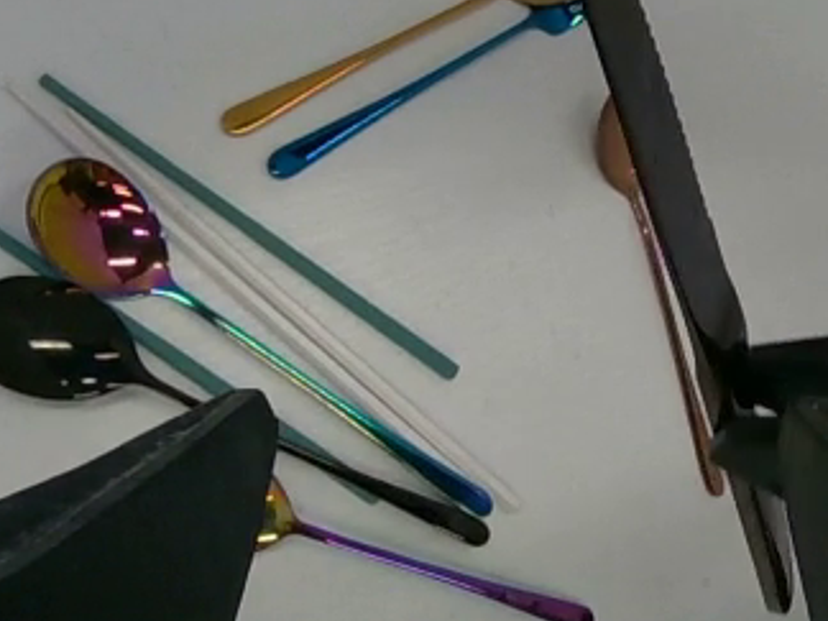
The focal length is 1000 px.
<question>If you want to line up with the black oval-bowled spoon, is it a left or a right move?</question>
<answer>left</answer>
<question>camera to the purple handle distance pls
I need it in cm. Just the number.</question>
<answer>42.5</answer>
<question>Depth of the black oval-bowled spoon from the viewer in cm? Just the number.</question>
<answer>31.5</answer>
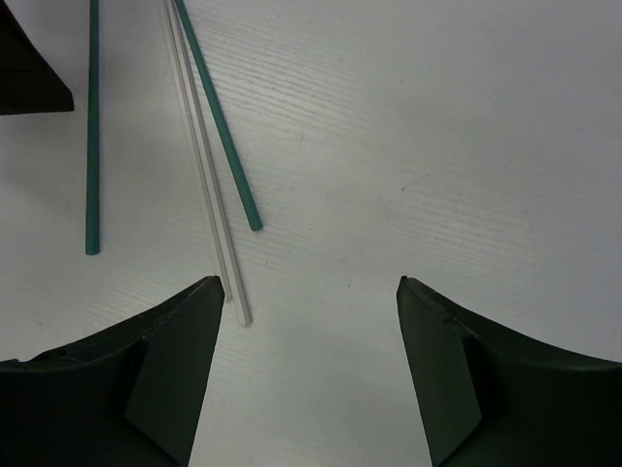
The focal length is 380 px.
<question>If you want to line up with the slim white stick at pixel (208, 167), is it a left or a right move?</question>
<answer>left</answer>
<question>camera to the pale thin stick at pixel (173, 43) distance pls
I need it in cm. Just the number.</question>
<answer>25.0</answer>
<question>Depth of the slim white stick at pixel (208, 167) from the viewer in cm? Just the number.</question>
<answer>24.8</answer>
